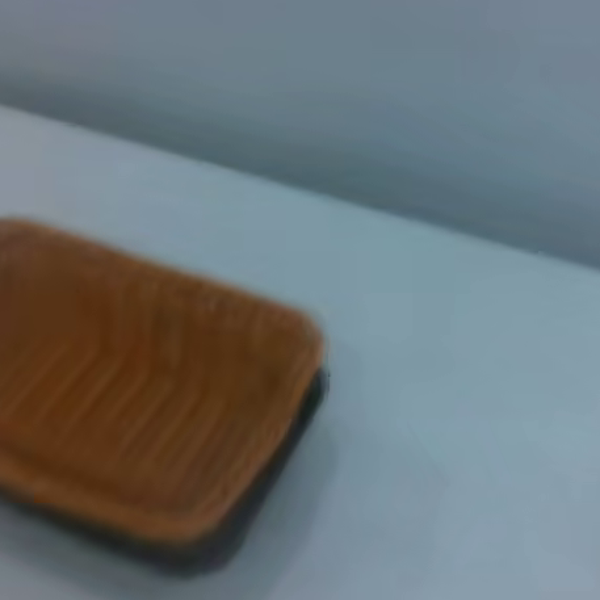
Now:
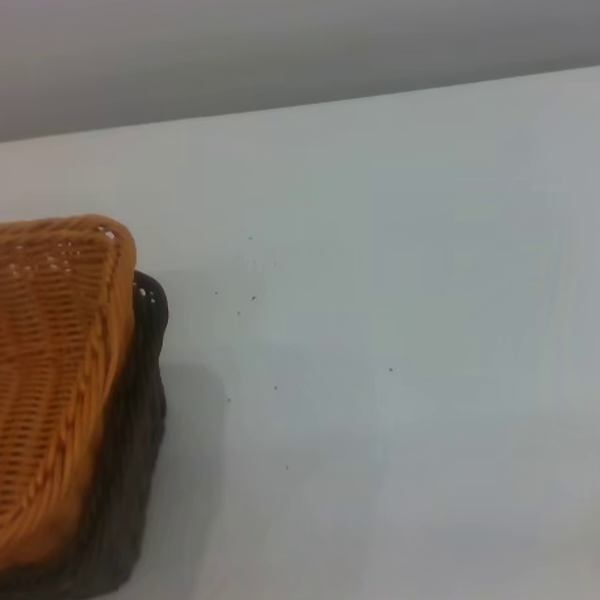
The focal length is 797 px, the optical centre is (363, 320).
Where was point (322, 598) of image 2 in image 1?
out of view
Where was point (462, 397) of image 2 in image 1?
[498, 555]
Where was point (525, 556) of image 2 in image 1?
out of view
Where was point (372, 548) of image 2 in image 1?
out of view
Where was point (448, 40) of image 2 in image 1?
out of view
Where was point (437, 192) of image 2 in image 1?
[549, 374]
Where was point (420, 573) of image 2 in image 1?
out of view
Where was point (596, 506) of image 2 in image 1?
out of view
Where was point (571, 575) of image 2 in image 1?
out of view
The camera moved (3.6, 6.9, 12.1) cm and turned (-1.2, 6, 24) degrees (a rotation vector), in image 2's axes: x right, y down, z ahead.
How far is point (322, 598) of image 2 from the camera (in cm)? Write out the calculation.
Match in image 1: out of view, so can't triangulate
Depth ≈ 39.1 cm
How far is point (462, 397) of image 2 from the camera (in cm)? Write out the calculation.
Match in image 1: (498, 555)
Lens distortion: small
Without the rotation = (498, 555) rotated by (1.2, -6, -24) degrees = (493, 477)
Parallax in y = 477 − 397 = 80 px
Pixels from centre = 477 − 320 = 157 px
Depth = (focal length × move down − pixels from centre × move ahead) / parallax = (797 × 6.9 − 157 × 12.1) / 80 = (5499.3 − 1899.7) / 80 = 3599.6 / 80 = 45.0 cm
